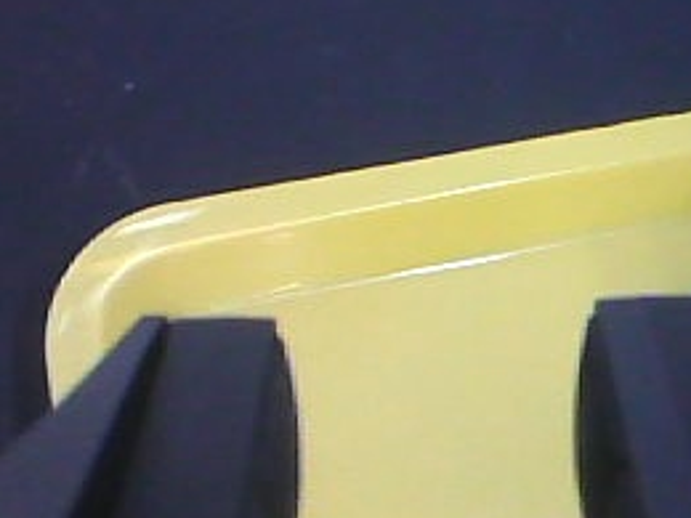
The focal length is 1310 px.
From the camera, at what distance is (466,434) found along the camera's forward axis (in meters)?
0.395

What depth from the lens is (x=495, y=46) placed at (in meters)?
0.450

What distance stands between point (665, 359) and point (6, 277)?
319 mm

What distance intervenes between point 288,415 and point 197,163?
0.314 m

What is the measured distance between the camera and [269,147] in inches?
16.73

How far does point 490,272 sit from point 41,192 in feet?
0.461

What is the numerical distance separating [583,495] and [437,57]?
0.344 metres

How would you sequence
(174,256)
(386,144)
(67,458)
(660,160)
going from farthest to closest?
(386,144), (660,160), (174,256), (67,458)

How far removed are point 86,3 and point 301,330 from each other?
136mm

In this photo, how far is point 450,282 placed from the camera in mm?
411

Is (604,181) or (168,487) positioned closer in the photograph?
(168,487)

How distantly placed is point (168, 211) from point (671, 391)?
0.938 ft

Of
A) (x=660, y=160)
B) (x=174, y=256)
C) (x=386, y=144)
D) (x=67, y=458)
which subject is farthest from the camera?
(x=386, y=144)

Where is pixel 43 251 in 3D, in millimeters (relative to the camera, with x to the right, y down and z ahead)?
(-90, -3, 404)

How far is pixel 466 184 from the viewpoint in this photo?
0.390 metres

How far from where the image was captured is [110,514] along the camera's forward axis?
0.091 m

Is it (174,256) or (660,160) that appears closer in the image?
(174,256)

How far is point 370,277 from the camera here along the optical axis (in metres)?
0.408

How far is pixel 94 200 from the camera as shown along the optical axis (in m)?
0.412

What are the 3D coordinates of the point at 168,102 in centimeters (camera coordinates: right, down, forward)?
(-5.7, -5.1, 42.8)

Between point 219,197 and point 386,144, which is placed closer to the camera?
point 219,197

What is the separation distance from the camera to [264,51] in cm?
43.9

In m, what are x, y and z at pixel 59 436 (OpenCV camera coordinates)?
(-0.019, 0.012, 0.095)
